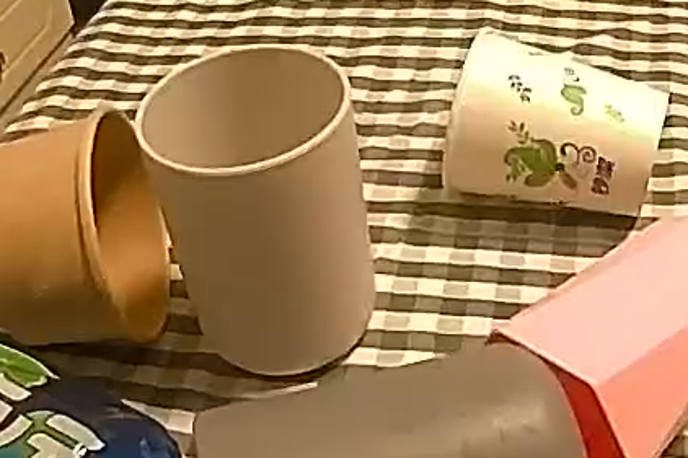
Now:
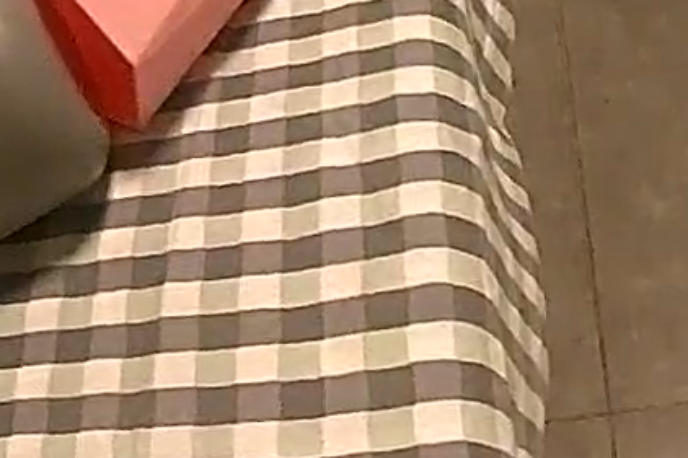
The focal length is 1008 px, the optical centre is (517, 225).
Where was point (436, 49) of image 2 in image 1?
out of view
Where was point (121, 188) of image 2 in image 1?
out of view
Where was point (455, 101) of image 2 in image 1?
out of view
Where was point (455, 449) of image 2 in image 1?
out of view
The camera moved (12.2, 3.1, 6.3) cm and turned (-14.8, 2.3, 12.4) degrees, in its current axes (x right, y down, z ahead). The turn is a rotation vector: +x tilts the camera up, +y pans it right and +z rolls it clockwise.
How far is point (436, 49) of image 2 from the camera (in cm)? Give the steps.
Same point in image 1: out of view, so can't triangulate
Depth by eye ≈ 26.3 cm
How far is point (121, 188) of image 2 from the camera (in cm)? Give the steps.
Same point in image 1: out of view, so can't triangulate
Depth by eye ≈ 25.1 cm
